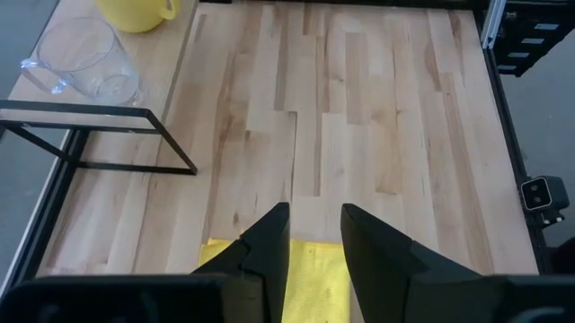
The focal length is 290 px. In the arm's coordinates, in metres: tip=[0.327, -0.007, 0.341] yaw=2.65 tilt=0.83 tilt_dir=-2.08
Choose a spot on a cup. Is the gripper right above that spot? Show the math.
Cup: pixel (81, 53)
Spot straight below the gripper: (296, 288)
Gap right in the picture ≈ -0.237 m
Gap up in the picture ≈ 0.221 m
Picture right, in the arm's axes = (cos(yaw), sin(yaw)) = (cos(2.65), sin(2.65)) = (-0.882, 0.472)
Picture up, in the arm's axes = (-sin(yaw), cos(yaw)) = (-0.472, -0.882)
Move = gap right × picture right + gap up × picture up = -0.237 × (-0.882, 0.472) + 0.221 × (-0.472, -0.882) = (0.105, -0.307) m
Target = tip + move = (0.327, -0.007) + (0.105, -0.307) = (0.432, -0.314) m
Length of the move = √(0.105² + (-0.307)²) = 0.324 m
Lined up (within 0.02 m)? 0.324 ≥ 0.02, so no
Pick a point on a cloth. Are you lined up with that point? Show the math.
Cloth: pixel (316, 303)
Spot straight below the gripper: (296, 288)
Gap right in the picture ≈ 0.028 m
Gap up in the picture ≈ -0.019 m
Picture right, in the arm's axes = (cos(yaw), sin(yaw)) = (cos(2.65), sin(2.65)) = (-0.882, 0.472)
Picture up, in the arm's axes = (-sin(yaw), cos(yaw)) = (-0.472, -0.882)
Move = gap right × picture right + gap up × picture up = 0.028 × (-0.882, 0.472) + (-0.019) × (-0.472, -0.882) = (-0.016, 0.030) m
Target = tip + move = (0.327, -0.007) + (-0.016, 0.030) = (0.311, 0.023) m
Length of the move = √((-0.016)² + 0.030²) = 0.034 m
Lined up (within 0.02 m)? 0.034 ≥ 0.02, so no
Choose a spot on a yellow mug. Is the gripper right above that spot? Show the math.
Yellow mug: pixel (135, 14)
Spot straight below the gripper: (296, 288)
Gap right in the picture ≈ -0.205 m
Gap up in the picture ≈ 0.305 m
Picture right, in the arm's axes = (cos(yaw), sin(yaw)) = (cos(2.65), sin(2.65)) = (-0.882, 0.472)
Picture up, in the arm's axes = (-sin(yaw), cos(yaw)) = (-0.472, -0.882)
Move = gap right × picture right + gap up × picture up = -0.205 × (-0.882, 0.472) + 0.305 × (-0.472, -0.882) = (0.037, -0.366) m
Target = tip + move = (0.327, -0.007) + (0.037, -0.366) = (0.364, -0.373) m
Length of the move = √(0.037² + (-0.366)²) = 0.368 m
Lined up (within 0.02 m)? 0.368 ≥ 0.02, so no
